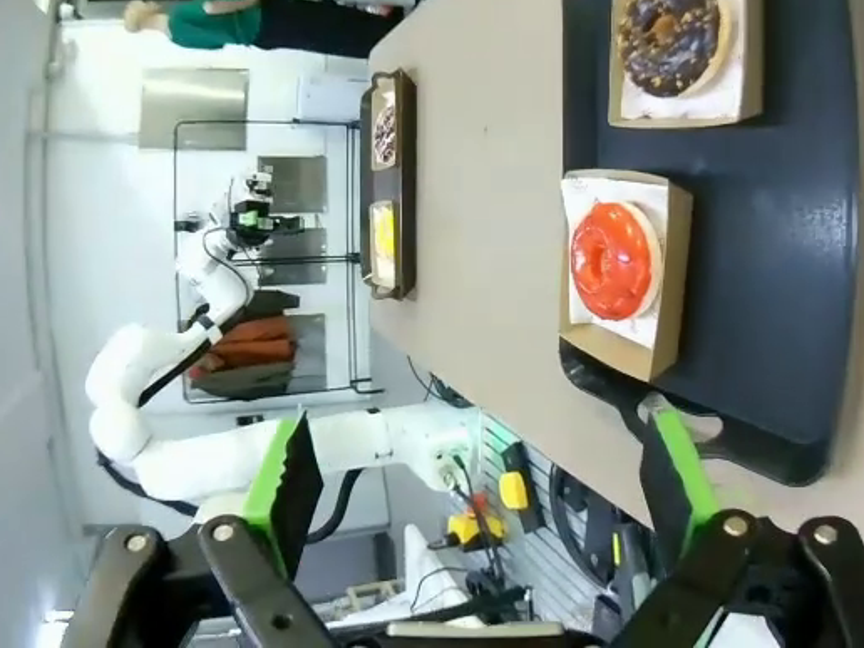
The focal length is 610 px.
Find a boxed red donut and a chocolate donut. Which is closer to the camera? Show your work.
Boxed red donut: pixel (625, 216), depth ≈ 43.6 cm
Chocolate donut: pixel (670, 24), depth ≈ 37.6 cm
Compare the depths: 37.6 < 43.6
Answer: chocolate donut
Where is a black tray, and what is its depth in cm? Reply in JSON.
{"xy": [771, 180], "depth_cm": 34.7}
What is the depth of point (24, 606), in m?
2.37
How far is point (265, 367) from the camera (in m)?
4.00
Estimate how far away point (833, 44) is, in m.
0.29
